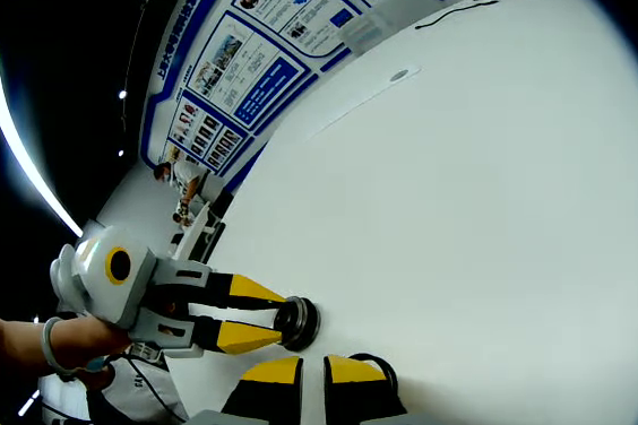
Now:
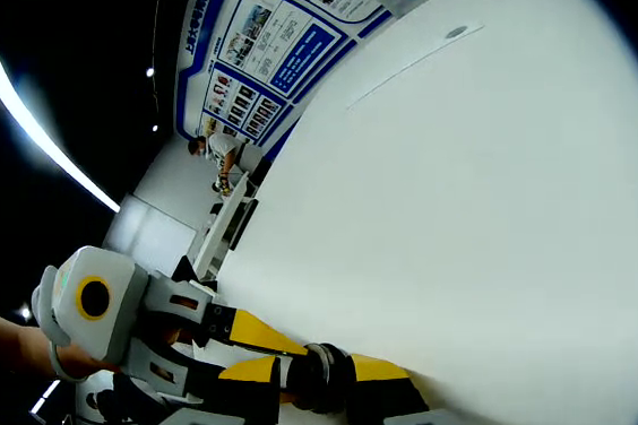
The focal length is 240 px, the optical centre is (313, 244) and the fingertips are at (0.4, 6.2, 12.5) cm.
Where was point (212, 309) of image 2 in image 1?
[213, 277]
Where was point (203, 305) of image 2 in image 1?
[206, 274]
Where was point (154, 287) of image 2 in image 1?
[161, 266]
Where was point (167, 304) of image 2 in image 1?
[174, 278]
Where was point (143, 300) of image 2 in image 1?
[152, 276]
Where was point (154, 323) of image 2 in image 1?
[160, 296]
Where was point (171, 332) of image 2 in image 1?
[171, 305]
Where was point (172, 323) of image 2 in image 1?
[174, 297]
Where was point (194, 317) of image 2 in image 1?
[198, 283]
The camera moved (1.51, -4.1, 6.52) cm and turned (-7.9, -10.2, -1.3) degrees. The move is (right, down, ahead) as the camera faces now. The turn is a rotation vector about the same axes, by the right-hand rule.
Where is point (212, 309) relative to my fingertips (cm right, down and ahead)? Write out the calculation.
In image 1: (213, 277)
Lens distortion: small
Corrected for the turn = (213, 277) rotated by (7.9, 10.2, 1.3) degrees = (261, 241)
Disparity in y = 241 − 309 = -68 px
Pixels from centre = 241 − 244 = -3 px
Depth = (focal length × move down − pixels from centre × move ahead) / disparity = (240 × (-4.1) − (-3) × 6.52) / (-68) = (-984 − (-19.56)) / (-68) = -964.44 / (-68) = 14.2 cm
Right of the camera ≈ -6.6 cm
Down from the camera ≈ 4.2 cm
From the fingertips = (right, down, depth) − fingertips = (-6.6, 4.2, 14.2) − (0.4, 6.2, 12.5) = (-7.0, -2.0, 1.7) cm
If I closed now, would that point be between the fingertips? no
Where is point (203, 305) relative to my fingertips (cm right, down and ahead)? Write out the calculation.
In image 1: (206, 274)
Lens distortion: large, but it mostly cancels out here
Corrected for the turn = (206, 274) rotated by (7.9, 10.2, 1.3) degrees = (254, 238)
Disparity in y = 238 − 305 = -67 px
Pixels from centre = 238 − 244 = -6 px
Depth = (focal length × move down − pixels from centre × move ahead) / disparity = (240 × (-4.1) − (-6) × 6.52) / (-67) = (-984 − (-39.12)) / (-67) = -944.88 / (-67) = 14.1 cm
Right of the camera ≈ -7.2 cm
Down from the camera ≈ 4.0 cm
From the fingertips = (right, down, depth) − fingertips = (-7.2, 4.0, 14.1) − (0.4, 6.2, 12.5) = (-7.6, -2.2, 1.6) cm
If I closed now, would that point be between the fingertips? no
